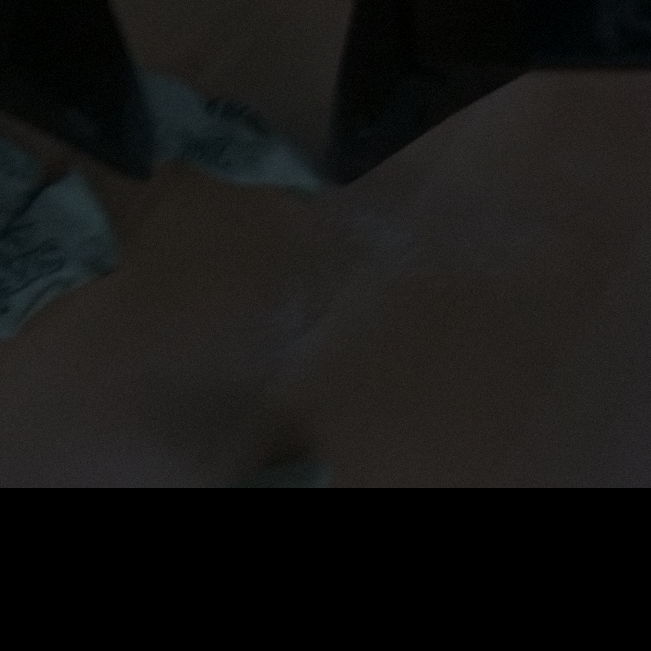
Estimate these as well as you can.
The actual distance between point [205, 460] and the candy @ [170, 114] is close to 7 cm.
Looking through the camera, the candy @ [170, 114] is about 10 cm away.
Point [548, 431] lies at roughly 9 cm from the camera.
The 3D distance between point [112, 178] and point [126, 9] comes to 5 cm.
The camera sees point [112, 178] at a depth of 11 cm.
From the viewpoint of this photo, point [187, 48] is 12 cm away.
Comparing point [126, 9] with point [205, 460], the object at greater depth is point [126, 9].
